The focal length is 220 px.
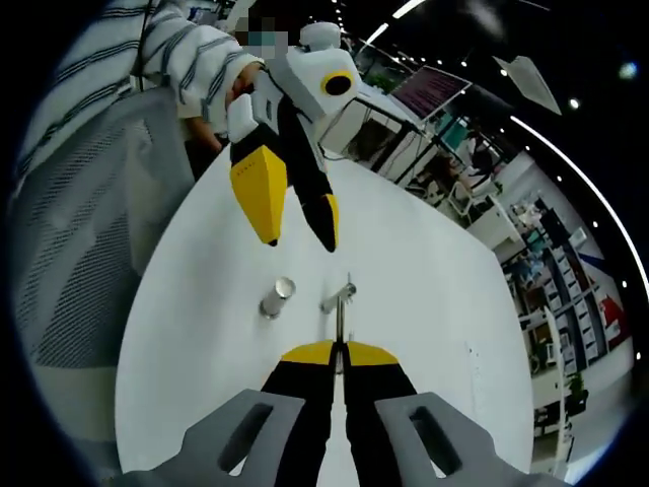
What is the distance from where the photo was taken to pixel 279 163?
0.341ft

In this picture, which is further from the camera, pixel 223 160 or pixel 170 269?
pixel 223 160

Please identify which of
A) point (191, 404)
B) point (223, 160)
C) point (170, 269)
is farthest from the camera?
point (223, 160)

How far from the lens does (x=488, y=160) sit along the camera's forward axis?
174.2 cm

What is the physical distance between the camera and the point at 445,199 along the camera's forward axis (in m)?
2.265

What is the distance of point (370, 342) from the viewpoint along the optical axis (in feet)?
0.892

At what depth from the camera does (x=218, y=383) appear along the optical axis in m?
0.158

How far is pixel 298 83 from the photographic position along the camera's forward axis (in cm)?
13.1

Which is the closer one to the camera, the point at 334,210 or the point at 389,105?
the point at 334,210

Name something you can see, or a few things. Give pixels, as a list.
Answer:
- cotter pin (339, 317)

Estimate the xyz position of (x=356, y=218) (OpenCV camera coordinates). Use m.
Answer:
(0.042, -0.058, 0.412)

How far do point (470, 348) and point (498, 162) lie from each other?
19.719 feet

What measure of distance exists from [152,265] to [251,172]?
0.196 meters

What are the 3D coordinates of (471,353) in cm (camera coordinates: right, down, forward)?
(30.2, 23.2, 36.6)

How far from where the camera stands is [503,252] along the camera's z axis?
2.871 metres

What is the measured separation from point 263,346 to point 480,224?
3.604 metres

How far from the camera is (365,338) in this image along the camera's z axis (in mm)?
272

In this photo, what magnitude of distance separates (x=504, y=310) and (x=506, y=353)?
0.194m
